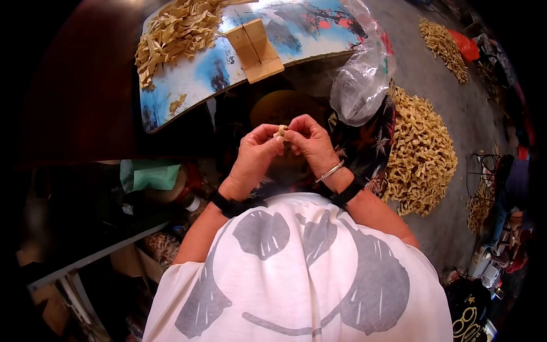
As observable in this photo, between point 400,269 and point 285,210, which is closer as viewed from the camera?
point 400,269

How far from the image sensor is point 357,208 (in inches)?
11.46

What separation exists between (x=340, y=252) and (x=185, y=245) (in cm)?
26.6

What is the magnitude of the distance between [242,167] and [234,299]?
213 millimetres

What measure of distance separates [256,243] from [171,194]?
0.68 metres

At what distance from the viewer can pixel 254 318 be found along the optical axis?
4.69 inches

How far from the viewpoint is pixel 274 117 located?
2.283ft

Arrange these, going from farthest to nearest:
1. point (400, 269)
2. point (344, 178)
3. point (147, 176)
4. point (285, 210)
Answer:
1. point (147, 176)
2. point (344, 178)
3. point (285, 210)
4. point (400, 269)

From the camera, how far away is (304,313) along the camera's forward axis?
0.12m

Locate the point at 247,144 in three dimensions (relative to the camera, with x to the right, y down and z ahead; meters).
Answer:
(-0.047, -0.075, 0.307)

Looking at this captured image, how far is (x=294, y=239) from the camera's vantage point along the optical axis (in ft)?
0.67

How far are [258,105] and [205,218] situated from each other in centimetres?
54.1

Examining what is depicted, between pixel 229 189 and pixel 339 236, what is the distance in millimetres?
193

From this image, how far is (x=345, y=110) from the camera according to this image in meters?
0.31

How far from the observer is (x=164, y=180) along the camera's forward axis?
64.2 cm

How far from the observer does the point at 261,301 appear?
134 millimetres

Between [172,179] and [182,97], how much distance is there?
1.541 feet

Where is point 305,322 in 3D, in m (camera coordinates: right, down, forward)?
(0.027, 0.114, 0.113)

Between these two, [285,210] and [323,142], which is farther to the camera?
[323,142]

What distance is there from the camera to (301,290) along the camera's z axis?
0.466ft

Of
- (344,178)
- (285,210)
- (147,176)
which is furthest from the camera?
(147,176)

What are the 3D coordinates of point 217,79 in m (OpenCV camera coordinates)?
(-0.116, -0.222, 0.304)
